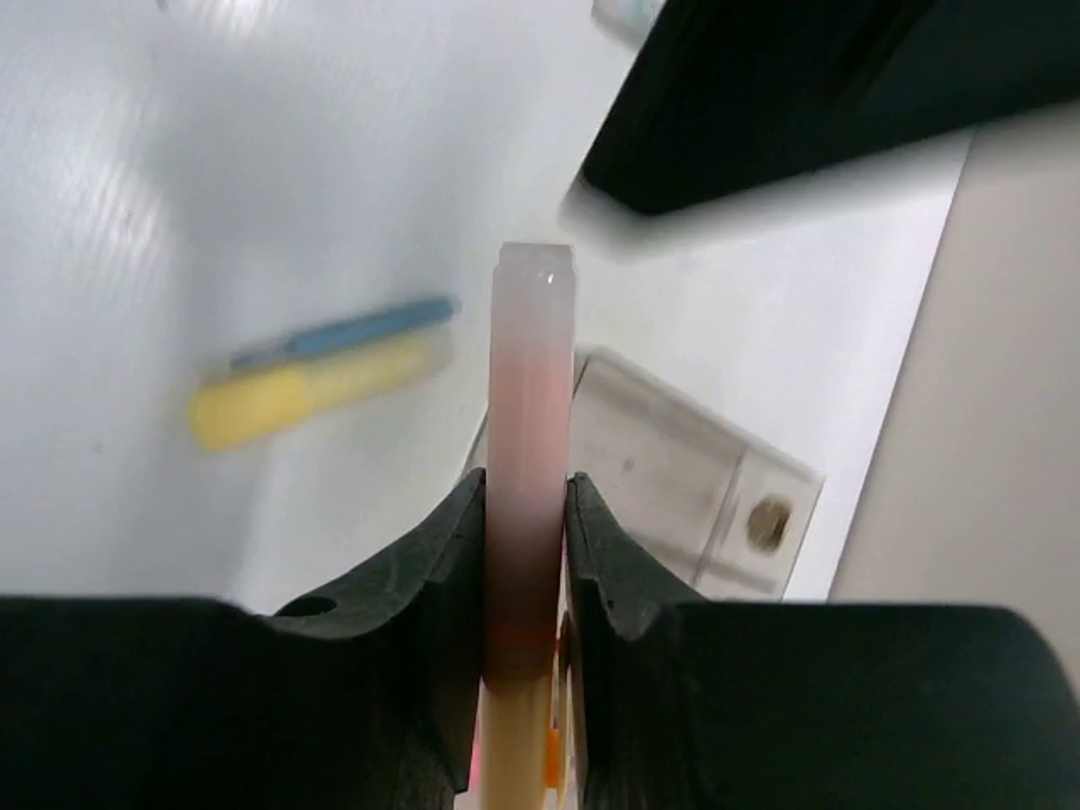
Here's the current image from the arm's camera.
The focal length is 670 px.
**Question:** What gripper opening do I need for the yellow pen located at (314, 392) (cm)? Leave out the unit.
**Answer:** 2.2

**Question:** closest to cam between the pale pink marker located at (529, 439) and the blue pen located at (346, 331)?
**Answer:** pale pink marker

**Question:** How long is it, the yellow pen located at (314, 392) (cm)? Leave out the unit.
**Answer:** 11.8

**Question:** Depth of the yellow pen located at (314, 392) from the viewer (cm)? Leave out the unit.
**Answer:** 27.5

